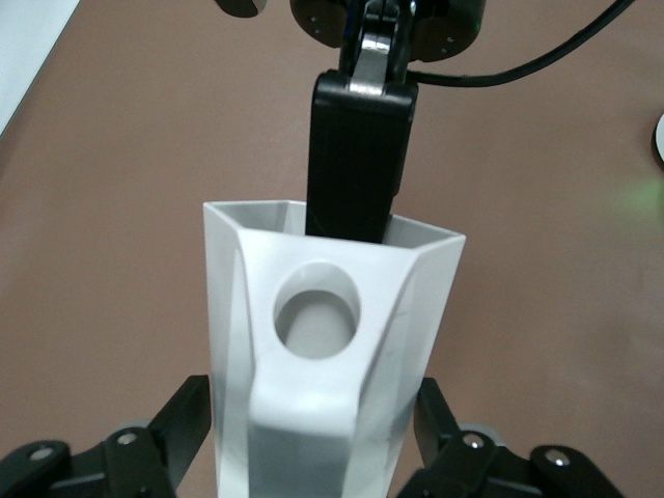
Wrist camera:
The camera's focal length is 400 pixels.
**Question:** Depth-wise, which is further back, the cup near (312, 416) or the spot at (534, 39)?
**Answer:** spot at (534, 39)

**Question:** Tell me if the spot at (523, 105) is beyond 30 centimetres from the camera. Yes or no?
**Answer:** yes

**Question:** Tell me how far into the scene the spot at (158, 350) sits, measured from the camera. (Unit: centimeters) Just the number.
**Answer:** 53.6

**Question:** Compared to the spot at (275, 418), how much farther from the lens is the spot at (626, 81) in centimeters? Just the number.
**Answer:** 57.7

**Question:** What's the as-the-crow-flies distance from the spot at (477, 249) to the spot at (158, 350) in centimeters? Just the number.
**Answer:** 47.4

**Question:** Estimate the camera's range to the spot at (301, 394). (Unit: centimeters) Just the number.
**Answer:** 9.8

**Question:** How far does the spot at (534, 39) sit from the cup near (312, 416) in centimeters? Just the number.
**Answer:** 77.9

